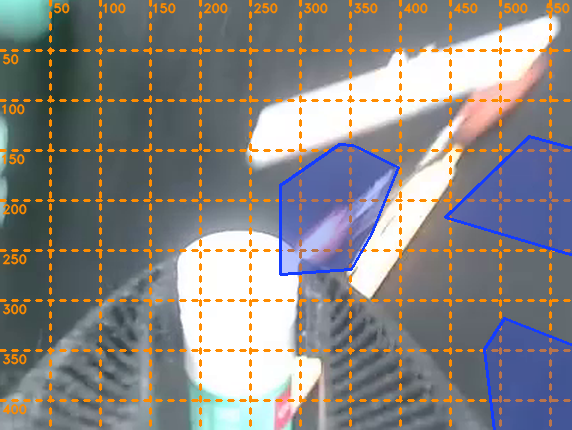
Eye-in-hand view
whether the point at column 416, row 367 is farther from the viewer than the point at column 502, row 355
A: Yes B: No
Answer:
B
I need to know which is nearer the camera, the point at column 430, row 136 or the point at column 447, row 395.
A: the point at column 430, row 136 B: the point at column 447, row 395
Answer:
B
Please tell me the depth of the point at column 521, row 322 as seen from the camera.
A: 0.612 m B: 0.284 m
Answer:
B
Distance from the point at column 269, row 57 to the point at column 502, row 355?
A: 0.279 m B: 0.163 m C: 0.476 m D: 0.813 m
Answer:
B
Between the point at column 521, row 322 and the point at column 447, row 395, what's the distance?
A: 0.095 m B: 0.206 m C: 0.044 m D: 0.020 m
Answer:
B
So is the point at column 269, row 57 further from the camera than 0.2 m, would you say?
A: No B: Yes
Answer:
B
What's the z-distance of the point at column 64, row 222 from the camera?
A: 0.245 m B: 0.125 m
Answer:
A
